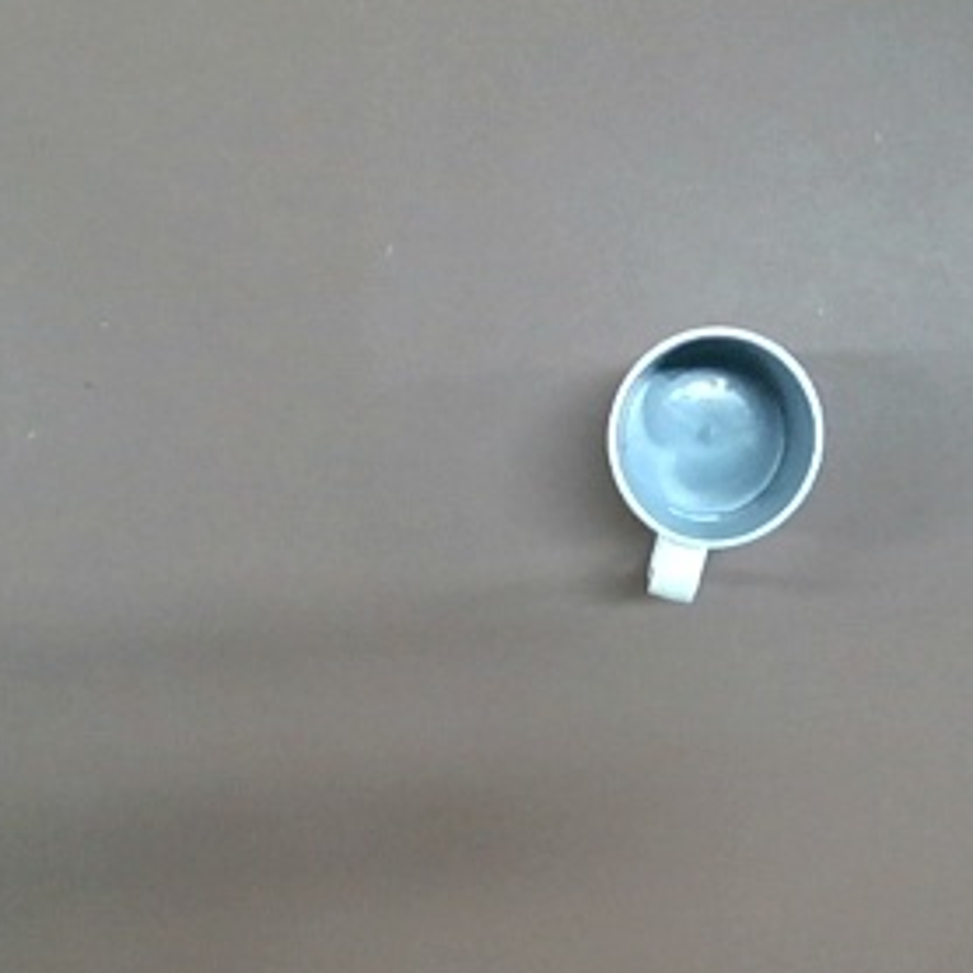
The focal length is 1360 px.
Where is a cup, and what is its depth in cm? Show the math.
Location: (712, 435)
Endpoints: (681, 333), (748, 540)
Size in the image = sqrt((748 - 681)^2 + (540 - 333)^2) = 218 px
True size ≈ 9.2 cm
Distance = focal length * true size / size in the image = 1360 * 9.2 / 218 = 57.4 cm
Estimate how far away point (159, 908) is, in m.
0.660
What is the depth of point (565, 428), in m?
0.616
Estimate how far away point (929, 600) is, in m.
0.619
